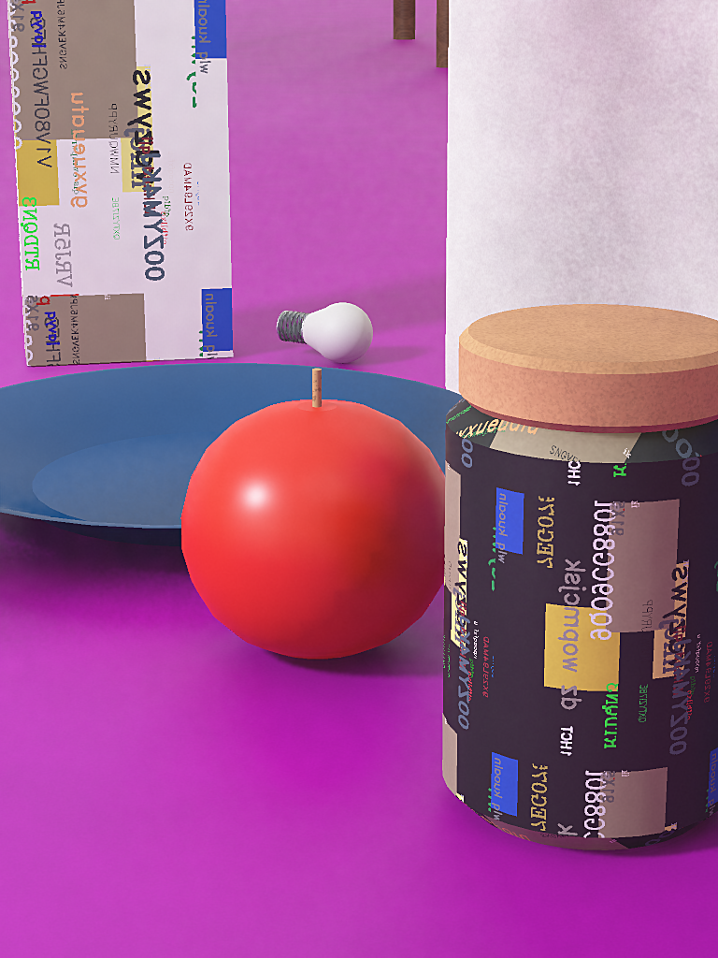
does the bulb seen at (329,331) sit closer to the lens than the jar seen at (583,574) does
no

The spot at pixel (496,417) or the spot at pixel (491,18): which one is farther away from the camera?
the spot at pixel (491,18)

please estimate depth for the spot at pixel (576,147)
(Unit: mm) Roughly is fine.
749 mm

How far is the spot at pixel (641,447) from where the picture was taken in mm? Roughly is fine.
420 mm

Where along the depth axis is the spot at pixel (633,236), counting from the camera in mm? Roughly is fine.
730 mm

What depth does the camera see the spot at pixel (137,451) at in mm? Roughly is fine.
744 mm

what is distance of the spot at pixel (143,536) to the camera
(Unit: mm) Roughly is fine.
642 mm

